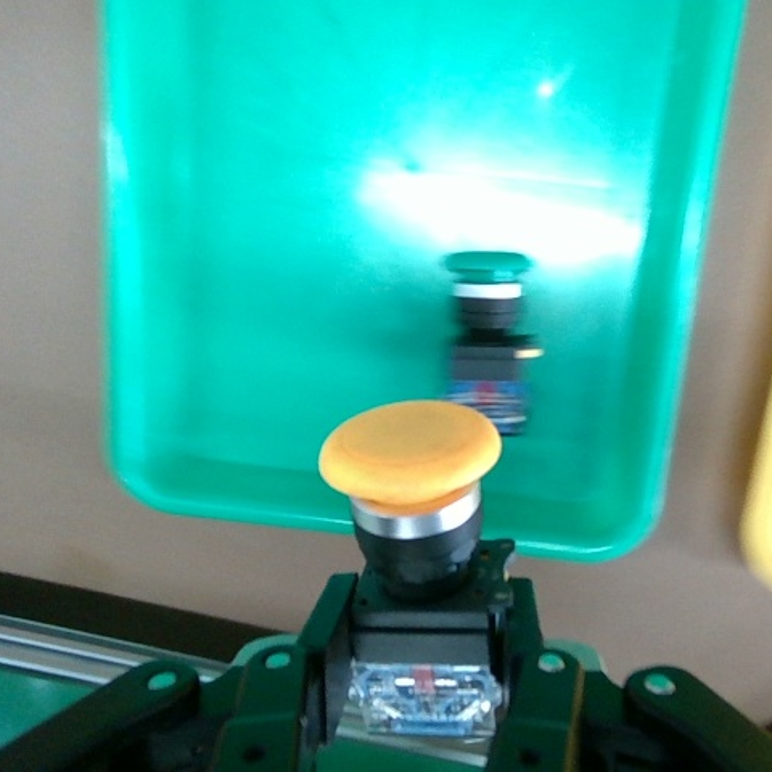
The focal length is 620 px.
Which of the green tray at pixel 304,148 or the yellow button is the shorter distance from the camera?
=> the yellow button
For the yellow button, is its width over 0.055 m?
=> no
